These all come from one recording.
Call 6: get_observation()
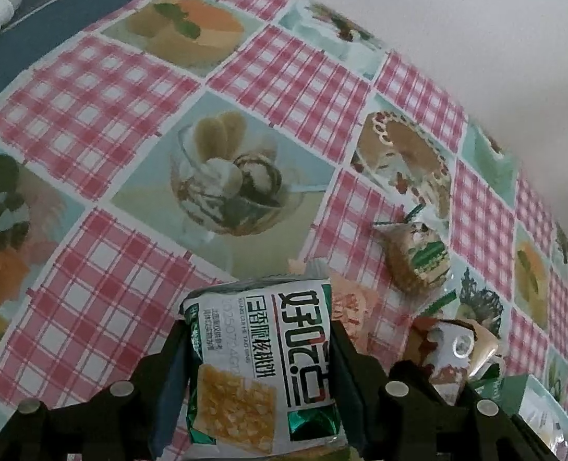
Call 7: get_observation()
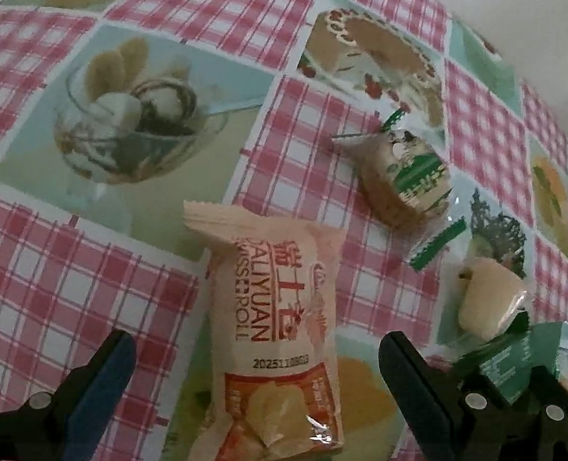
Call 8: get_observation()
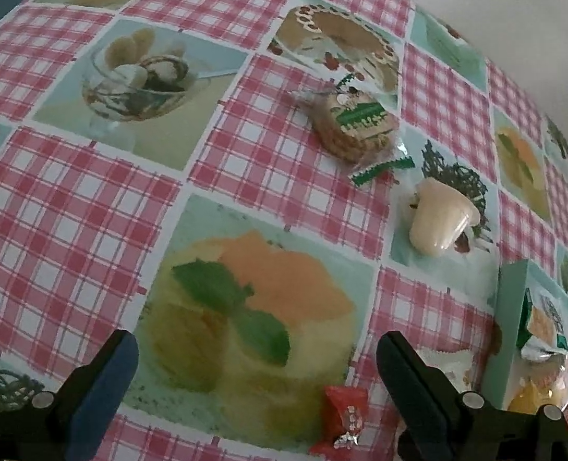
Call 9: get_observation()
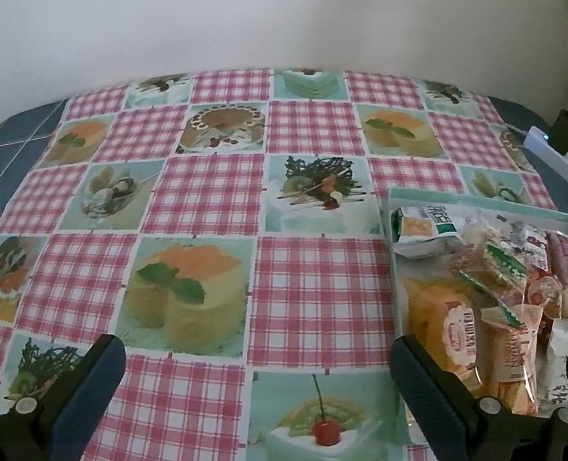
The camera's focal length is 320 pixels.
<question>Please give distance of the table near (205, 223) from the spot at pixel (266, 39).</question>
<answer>369 mm</answer>
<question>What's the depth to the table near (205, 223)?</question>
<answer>316 mm</answer>
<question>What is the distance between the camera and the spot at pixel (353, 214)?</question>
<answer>323 mm</answer>
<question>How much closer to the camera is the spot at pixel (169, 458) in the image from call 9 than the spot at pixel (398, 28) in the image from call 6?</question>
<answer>157 mm</answer>
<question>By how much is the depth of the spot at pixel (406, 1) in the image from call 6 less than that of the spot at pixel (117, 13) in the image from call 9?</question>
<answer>126 mm</answer>
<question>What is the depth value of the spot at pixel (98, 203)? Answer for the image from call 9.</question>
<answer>336 mm</answer>
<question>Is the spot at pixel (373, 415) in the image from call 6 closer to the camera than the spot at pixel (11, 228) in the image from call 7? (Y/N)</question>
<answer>Y</answer>
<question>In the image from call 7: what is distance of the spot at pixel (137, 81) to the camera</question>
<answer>141 mm</answer>
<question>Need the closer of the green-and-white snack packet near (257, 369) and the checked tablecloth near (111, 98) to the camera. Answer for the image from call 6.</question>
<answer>the green-and-white snack packet</answer>
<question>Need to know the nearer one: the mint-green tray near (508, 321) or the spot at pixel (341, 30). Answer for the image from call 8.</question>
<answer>the mint-green tray near (508, 321)</answer>
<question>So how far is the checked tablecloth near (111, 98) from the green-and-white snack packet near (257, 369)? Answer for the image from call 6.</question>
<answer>200 mm</answer>
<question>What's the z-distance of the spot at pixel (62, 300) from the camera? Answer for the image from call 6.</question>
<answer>133 mm</answer>
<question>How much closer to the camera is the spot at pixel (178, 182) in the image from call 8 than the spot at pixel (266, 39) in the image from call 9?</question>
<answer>319 mm</answer>
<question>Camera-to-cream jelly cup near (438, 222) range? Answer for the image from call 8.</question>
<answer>179 mm</answer>
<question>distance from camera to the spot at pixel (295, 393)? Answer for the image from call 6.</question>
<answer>98 mm</answer>
